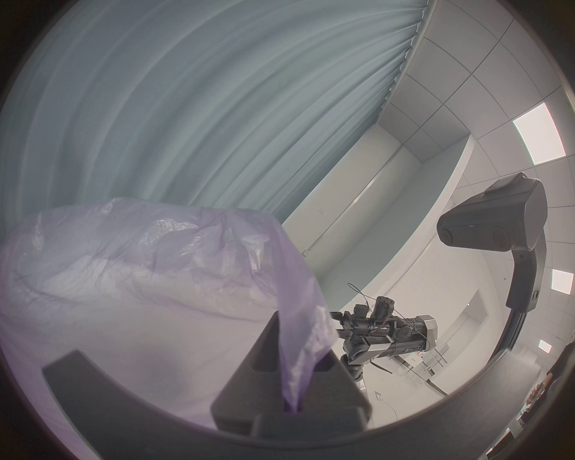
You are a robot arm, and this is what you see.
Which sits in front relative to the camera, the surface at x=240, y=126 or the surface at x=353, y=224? surface at x=240, y=126
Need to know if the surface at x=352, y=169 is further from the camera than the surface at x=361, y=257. yes
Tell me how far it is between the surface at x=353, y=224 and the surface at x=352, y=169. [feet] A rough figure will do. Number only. 3
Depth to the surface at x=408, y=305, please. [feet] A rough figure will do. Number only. 6
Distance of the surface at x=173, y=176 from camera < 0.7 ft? no
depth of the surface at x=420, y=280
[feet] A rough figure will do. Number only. 6
